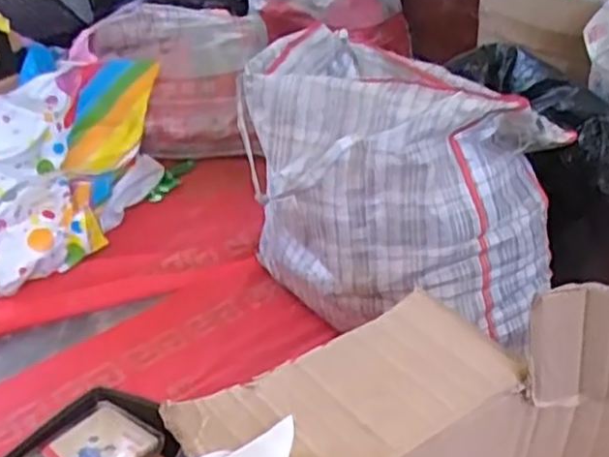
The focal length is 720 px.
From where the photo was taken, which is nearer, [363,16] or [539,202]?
[539,202]

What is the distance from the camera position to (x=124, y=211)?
1.60 meters

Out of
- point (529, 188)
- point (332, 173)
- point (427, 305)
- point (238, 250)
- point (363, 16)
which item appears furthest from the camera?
point (363, 16)

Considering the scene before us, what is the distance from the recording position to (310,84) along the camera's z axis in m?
0.98

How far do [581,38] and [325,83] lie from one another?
720mm

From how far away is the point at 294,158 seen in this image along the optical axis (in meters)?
1.03

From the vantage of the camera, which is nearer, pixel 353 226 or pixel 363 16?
pixel 353 226

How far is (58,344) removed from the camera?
129.7cm

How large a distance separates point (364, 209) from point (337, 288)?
14.6cm

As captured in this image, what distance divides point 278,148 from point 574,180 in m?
0.44

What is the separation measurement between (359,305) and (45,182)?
0.82m

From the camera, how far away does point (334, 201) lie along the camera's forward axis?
0.95 meters

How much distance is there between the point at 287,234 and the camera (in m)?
1.19

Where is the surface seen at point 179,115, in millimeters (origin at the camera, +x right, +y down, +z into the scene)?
(-288, -264, 1757)

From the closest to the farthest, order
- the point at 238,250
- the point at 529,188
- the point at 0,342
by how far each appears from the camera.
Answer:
1. the point at 529,188
2. the point at 0,342
3. the point at 238,250

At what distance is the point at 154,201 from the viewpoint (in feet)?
5.47

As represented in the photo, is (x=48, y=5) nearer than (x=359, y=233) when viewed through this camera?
No

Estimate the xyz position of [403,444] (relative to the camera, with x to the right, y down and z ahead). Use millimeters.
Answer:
(80, 175, 579)

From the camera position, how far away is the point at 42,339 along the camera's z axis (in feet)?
4.27

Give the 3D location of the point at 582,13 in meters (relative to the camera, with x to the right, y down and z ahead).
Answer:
(0.597, -0.465, 1.502)

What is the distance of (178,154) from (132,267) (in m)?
0.51

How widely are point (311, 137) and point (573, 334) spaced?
517 mm

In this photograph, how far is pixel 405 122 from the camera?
912mm
